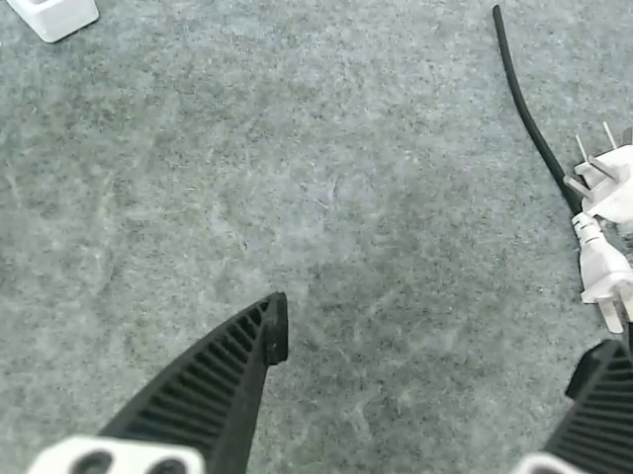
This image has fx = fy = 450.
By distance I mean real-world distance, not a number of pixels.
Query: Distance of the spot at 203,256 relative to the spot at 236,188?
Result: 31 mm.
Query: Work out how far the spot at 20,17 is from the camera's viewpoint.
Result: 206 mm.
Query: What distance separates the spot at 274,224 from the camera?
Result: 181 mm.
